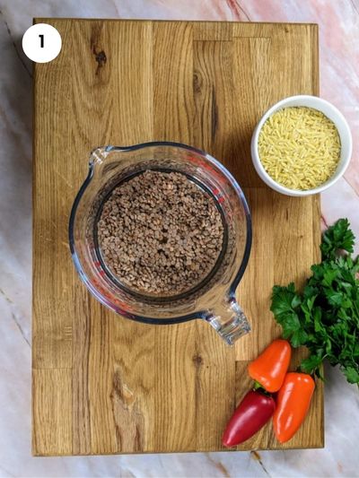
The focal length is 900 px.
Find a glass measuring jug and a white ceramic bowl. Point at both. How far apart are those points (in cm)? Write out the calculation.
Glass measuring jug: at (220, 276), depth ≈ 83.8 cm
White ceramic bowl: at (327, 113), depth ≈ 86.8 cm
Gap across the image ≈ 18.8 cm
Depth gap = 86.8 − 83.8 = 3.0 cm
Total distance = √(gap across the image² + depth gap²) = √(18.8² + 3.0²) = 19.0 cm
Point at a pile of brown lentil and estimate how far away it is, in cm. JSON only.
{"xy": [160, 233], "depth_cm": 82.5}
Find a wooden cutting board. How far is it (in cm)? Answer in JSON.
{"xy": [129, 108], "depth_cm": 86.9}
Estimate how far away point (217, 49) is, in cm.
87.6
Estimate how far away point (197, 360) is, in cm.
88.2
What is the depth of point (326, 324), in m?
0.88
